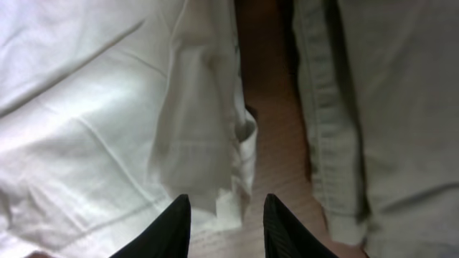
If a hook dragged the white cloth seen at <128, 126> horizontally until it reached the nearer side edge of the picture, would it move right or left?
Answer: left
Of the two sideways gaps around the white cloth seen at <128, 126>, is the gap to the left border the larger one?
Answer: no
